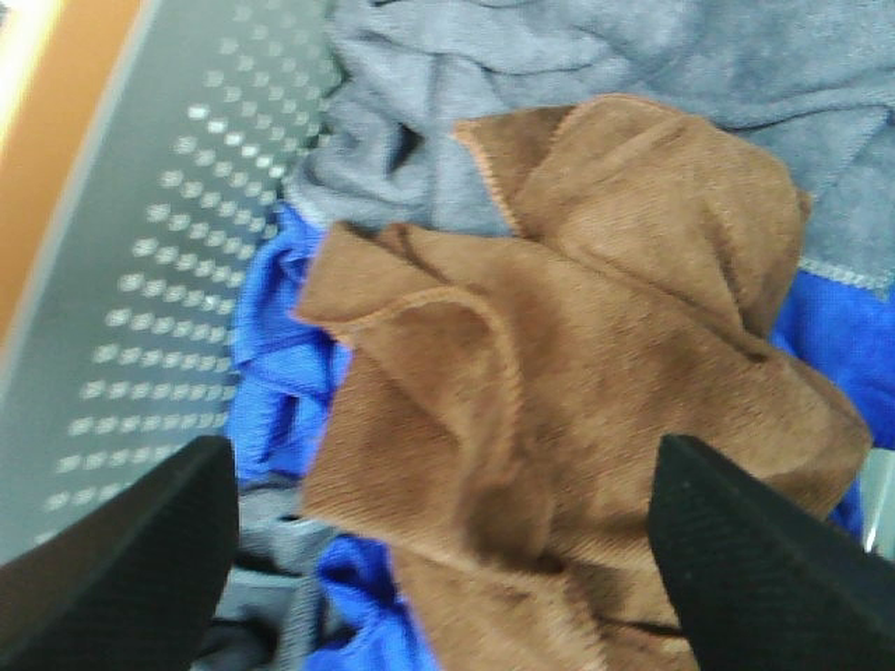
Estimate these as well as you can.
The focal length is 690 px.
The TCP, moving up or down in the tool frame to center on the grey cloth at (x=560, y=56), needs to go 7 centimetres up.
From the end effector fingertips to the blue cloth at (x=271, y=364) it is 15 centimetres.
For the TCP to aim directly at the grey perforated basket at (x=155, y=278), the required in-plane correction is 8 centimetres left and 1 centimetre up.
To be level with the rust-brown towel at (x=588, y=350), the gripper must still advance 8 centimetres.
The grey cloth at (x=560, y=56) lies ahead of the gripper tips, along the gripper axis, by 18 centimetres.
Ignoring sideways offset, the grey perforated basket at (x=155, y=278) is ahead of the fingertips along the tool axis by 9 centimetres.
